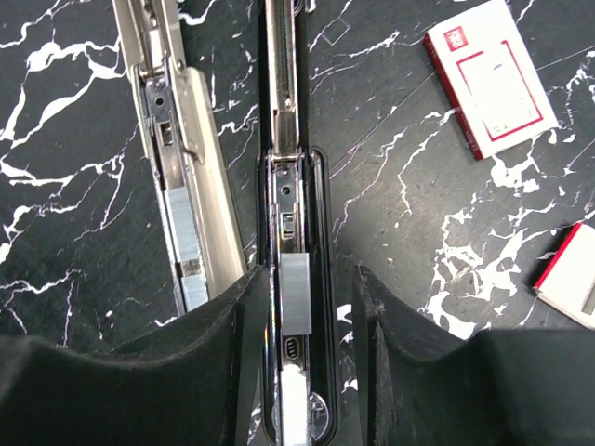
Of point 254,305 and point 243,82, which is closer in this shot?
point 254,305

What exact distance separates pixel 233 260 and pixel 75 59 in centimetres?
14.0

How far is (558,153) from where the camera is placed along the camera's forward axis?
191mm

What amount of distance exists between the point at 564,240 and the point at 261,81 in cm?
16.6

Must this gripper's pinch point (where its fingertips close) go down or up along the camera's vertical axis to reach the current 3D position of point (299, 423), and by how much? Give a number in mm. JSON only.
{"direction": "down", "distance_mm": 70}

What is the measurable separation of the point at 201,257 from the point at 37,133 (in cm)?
12.4

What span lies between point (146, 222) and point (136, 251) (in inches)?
0.65

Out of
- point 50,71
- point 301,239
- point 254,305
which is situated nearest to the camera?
point 254,305

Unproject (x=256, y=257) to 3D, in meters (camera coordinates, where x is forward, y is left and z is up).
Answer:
(0.213, 0.021, -0.018)

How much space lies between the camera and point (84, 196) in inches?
8.93

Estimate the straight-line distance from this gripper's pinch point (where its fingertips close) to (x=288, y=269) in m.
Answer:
0.034

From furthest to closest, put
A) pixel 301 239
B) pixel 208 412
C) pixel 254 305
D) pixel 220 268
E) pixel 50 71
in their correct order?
pixel 50 71
pixel 220 268
pixel 301 239
pixel 254 305
pixel 208 412

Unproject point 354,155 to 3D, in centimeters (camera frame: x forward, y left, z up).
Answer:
(20.6, -3.0, 3.5)

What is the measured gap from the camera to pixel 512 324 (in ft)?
0.639

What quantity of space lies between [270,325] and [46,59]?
0.624 ft

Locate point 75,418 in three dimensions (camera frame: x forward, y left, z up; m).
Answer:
(0.043, 0.023, -0.020)

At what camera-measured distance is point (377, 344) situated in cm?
8.0

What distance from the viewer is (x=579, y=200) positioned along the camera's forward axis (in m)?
0.190

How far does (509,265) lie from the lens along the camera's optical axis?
195 millimetres

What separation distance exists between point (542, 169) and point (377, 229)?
0.088m

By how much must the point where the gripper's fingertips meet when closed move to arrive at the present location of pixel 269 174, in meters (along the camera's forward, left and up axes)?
(0.035, 0.016, 0.041)

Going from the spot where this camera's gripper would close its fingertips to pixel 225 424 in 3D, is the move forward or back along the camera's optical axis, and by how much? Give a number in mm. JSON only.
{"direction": "back", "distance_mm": 62}

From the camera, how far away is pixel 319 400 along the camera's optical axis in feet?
0.653

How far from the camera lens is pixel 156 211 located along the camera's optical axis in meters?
0.221

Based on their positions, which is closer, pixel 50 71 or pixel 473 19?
pixel 473 19

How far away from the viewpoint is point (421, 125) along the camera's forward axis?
0.660ft

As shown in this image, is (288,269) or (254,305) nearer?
(254,305)
